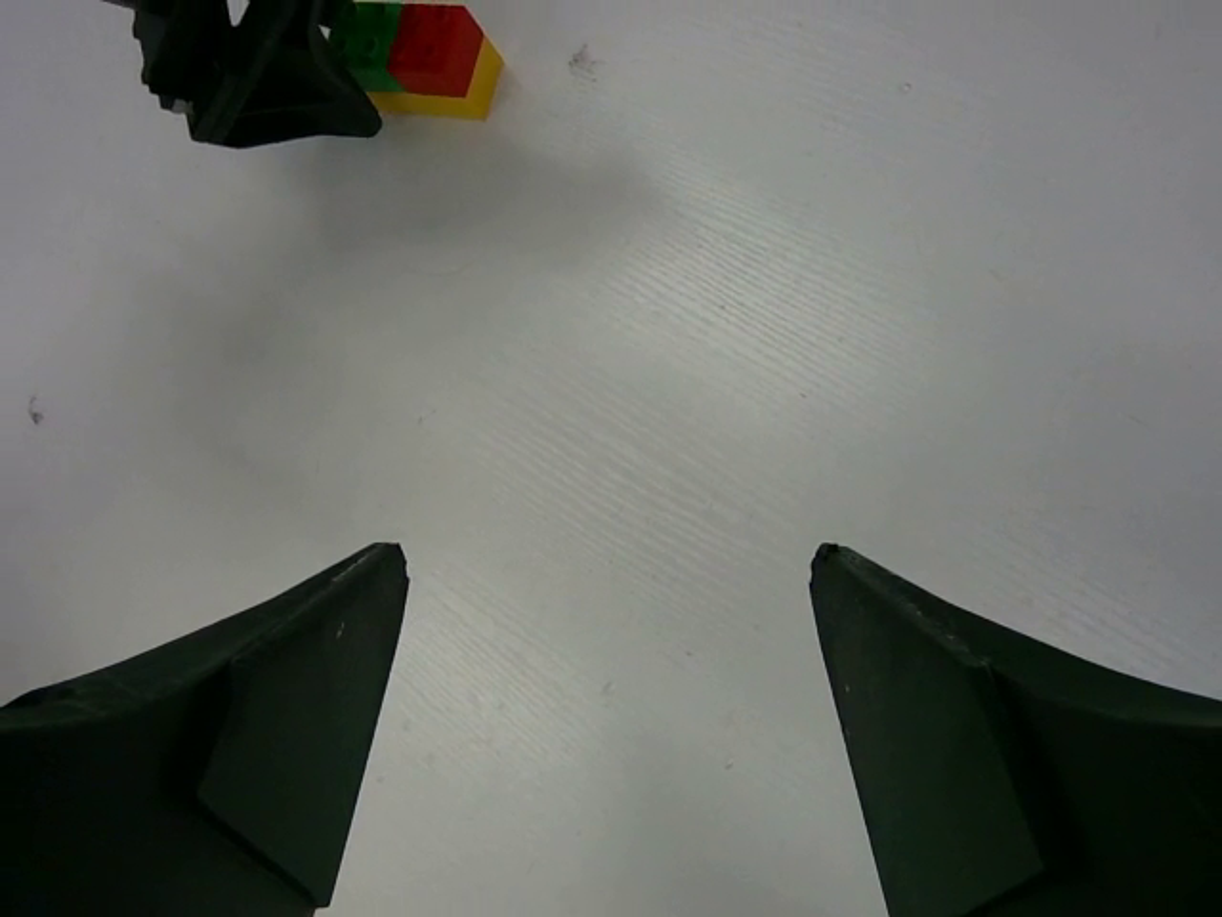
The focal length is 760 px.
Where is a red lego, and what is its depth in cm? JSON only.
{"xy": [434, 52], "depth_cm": 31.9}
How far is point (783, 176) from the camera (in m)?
0.303
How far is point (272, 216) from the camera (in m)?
0.383
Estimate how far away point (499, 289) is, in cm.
33.7
